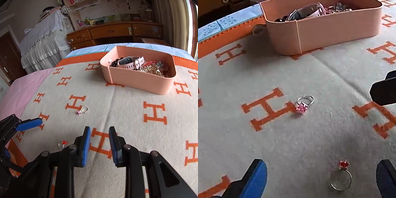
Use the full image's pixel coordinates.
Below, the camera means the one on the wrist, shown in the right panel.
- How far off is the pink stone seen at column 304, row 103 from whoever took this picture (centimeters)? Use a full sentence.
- The estimated depth of the pink stone seen at column 304, row 103 from the camera is 19.2 cm.
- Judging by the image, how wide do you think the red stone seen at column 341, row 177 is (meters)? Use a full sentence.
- The physical width of the red stone seen at column 341, row 177 comes out to 0.016 m.
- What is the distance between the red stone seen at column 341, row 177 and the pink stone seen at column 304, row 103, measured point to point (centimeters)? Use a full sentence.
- The Euclidean distance from the red stone seen at column 341, row 177 to the pink stone seen at column 304, row 103 measures 8.4 cm.
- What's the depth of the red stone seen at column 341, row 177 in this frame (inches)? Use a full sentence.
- Relative to the camera, the red stone seen at column 341, row 177 sits at a depth of 5.5 in.
